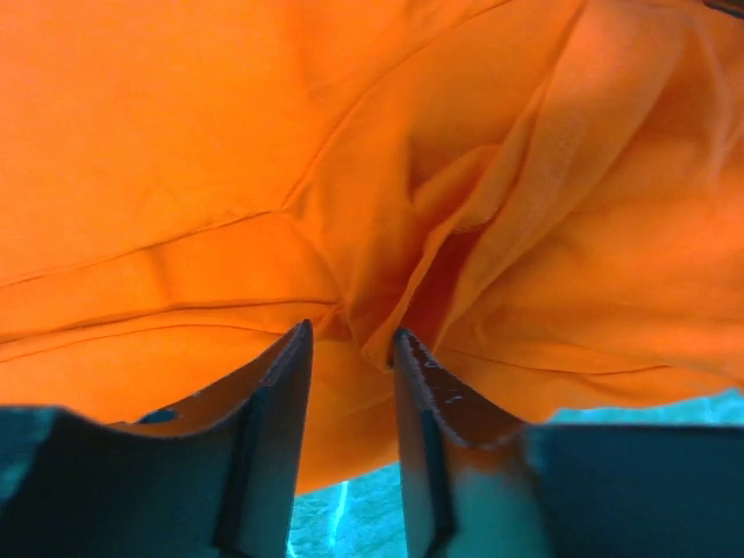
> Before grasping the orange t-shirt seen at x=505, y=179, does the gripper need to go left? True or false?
false
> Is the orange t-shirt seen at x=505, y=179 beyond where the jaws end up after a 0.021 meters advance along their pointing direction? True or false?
true
